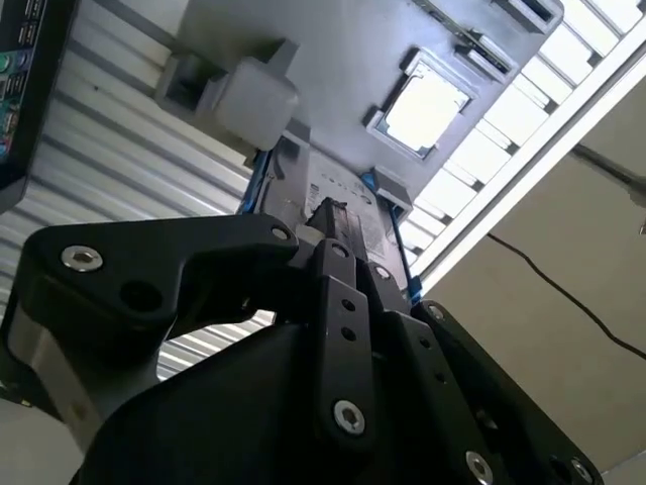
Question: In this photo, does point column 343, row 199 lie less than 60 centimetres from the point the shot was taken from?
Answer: Yes

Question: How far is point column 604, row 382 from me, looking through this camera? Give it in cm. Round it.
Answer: 179

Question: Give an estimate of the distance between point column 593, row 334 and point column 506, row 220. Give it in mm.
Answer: 763

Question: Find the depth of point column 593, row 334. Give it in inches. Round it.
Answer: 64

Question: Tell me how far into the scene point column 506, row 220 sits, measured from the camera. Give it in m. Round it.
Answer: 1.29

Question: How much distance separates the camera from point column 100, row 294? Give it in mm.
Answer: 67

